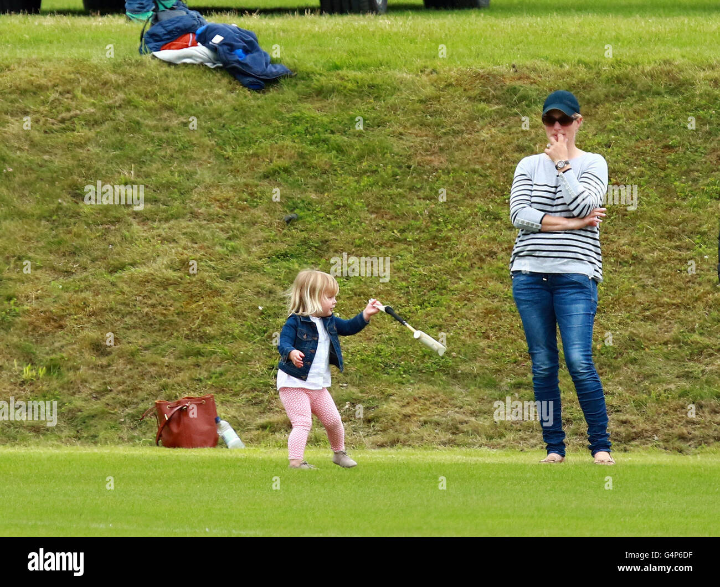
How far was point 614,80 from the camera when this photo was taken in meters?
17.4

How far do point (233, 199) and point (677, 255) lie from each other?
5.98 metres

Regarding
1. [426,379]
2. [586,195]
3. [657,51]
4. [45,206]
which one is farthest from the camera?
[657,51]

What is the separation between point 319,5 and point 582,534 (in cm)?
2071

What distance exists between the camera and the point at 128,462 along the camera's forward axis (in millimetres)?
8914

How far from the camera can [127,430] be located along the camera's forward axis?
1234 cm

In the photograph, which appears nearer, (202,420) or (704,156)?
(202,420)

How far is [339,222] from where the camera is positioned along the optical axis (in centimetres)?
1530

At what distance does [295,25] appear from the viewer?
2034 centimetres

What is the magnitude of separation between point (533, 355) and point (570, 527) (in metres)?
2.48

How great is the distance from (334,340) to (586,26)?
13705mm

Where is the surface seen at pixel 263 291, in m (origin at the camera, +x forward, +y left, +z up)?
(14.23, 1.21, 0.02)

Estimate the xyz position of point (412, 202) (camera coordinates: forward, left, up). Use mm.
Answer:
(15695, -731, 1251)

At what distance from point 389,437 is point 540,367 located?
4053mm

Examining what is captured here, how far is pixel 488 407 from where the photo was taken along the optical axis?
41.4 feet

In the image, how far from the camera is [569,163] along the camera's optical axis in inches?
329

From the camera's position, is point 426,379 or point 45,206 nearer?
point 426,379

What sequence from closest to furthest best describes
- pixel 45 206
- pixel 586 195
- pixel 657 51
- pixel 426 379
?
pixel 586 195
pixel 426 379
pixel 45 206
pixel 657 51

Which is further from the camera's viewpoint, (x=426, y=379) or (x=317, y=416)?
(x=426, y=379)

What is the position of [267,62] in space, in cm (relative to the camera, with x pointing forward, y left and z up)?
(1781, 145, 363)

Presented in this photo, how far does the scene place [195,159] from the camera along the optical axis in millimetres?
16391

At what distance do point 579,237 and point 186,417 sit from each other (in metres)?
4.38

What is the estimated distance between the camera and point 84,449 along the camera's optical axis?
1108 cm
